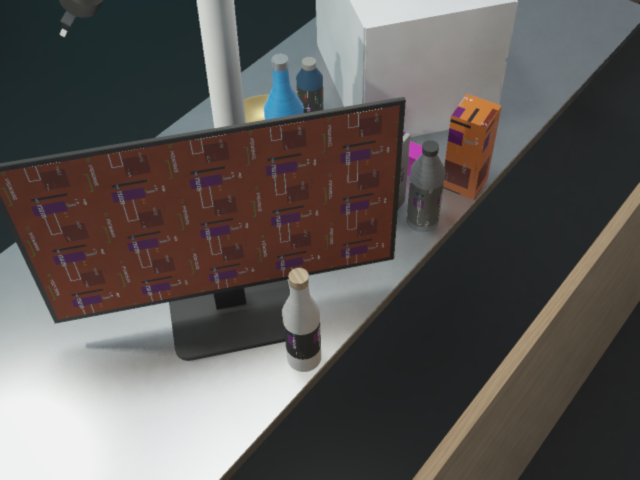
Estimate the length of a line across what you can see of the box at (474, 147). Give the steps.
Physical size ≈ 9.0 cm
Edges: (447, 142), (492, 151)
Size in the image = √((492 − 447)² + (151 − 142)²) = 46 px
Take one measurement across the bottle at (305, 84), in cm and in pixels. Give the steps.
Physical size ≈ 5.3 cm
Edges: (297, 85), (322, 84)
Size in the image = √((322 − 297)² + (85 − 84)²) = 25 px
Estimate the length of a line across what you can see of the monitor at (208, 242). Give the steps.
Physical size ≈ 59.6 cm
Edges: (30, 272), (397, 212)
Size in the image = √((397 − 30)² + (272 − 212)²) = 372 px
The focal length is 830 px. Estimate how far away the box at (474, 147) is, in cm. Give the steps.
Distance = focal length × physical size / size in the image = 830 × 9.0 / 46 = 162.4 cm
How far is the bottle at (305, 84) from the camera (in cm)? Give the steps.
Distance = focal length × physical size / size in the image = 830 × 5.3 / 25 = 176.0 cm
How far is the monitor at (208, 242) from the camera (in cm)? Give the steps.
Distance = focal length × physical size / size in the image = 830 × 59.6 / 372 = 133.0 cm
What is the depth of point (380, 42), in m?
1.566
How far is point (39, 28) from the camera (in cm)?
312.0
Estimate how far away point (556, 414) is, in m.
1.926
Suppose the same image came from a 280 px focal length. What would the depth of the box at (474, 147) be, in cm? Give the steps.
Distance = focal length × physical size / size in the image = 280 × 9.0 / 46 = 54.8 cm
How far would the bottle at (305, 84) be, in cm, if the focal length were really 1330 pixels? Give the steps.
Distance = focal length × physical size / size in the image = 1330 × 5.3 / 25 = 282.0 cm
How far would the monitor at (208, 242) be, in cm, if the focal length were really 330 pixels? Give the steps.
Distance = focal length × physical size / size in the image = 330 × 59.6 / 372 = 52.9 cm
